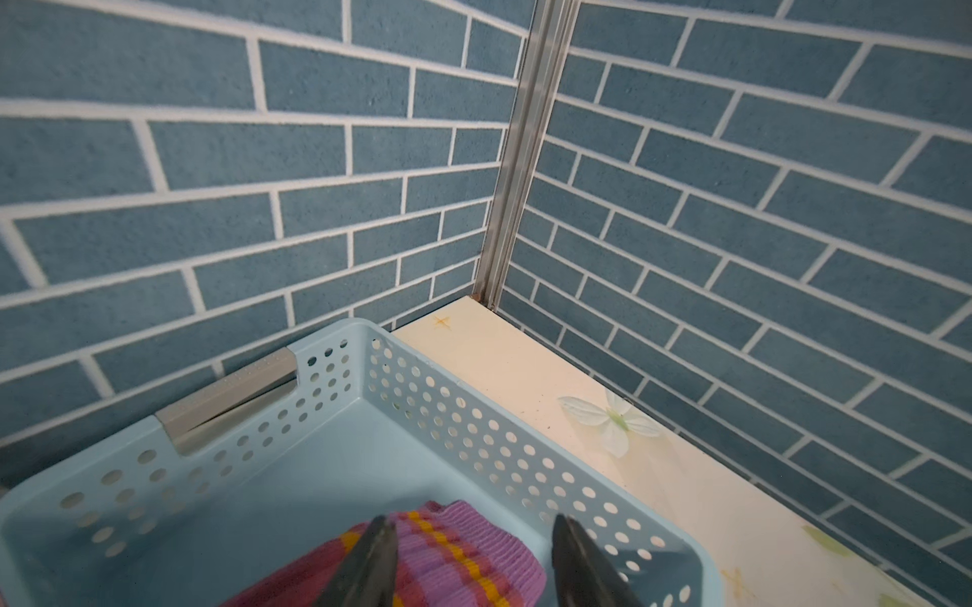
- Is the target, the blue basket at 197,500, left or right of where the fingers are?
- Easy: left.
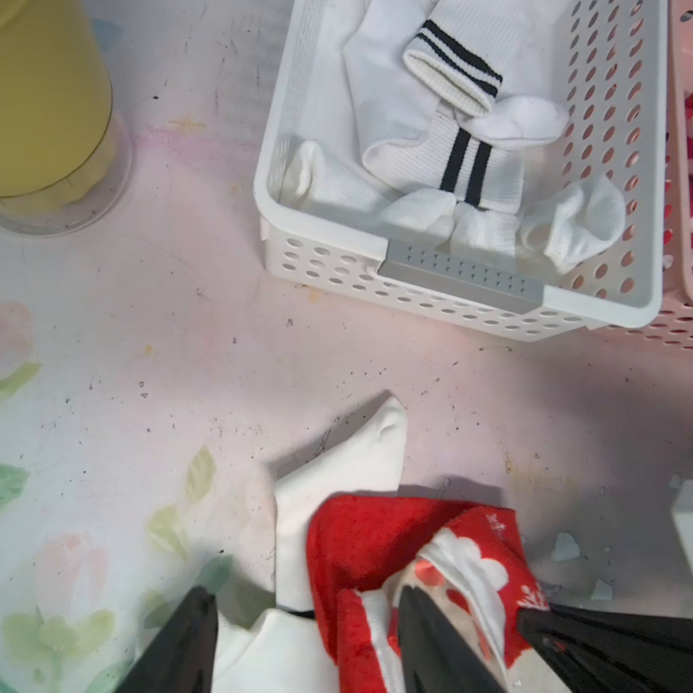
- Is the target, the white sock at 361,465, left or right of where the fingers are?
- Easy: right.
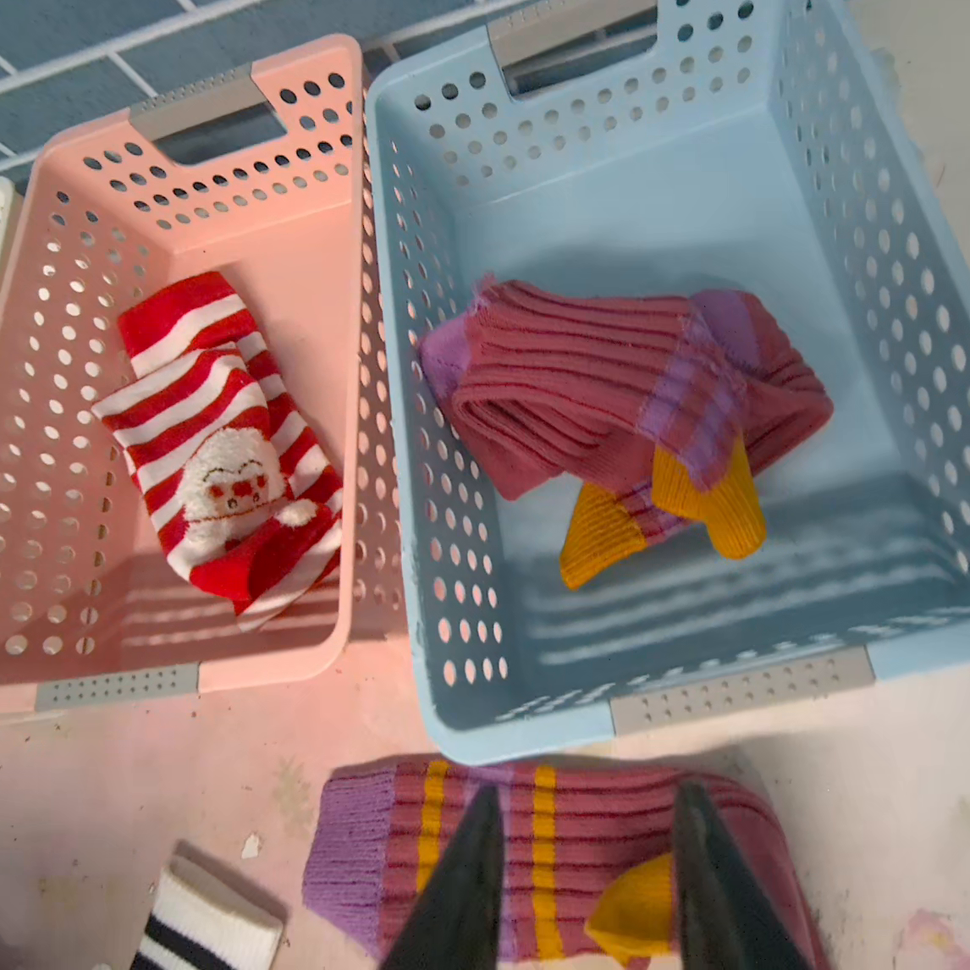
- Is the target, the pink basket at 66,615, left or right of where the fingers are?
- Easy: left.
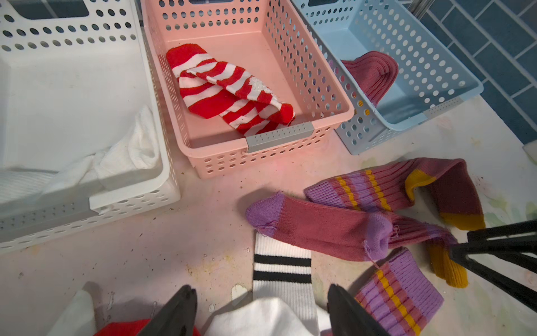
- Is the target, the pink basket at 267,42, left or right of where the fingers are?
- Easy: right.
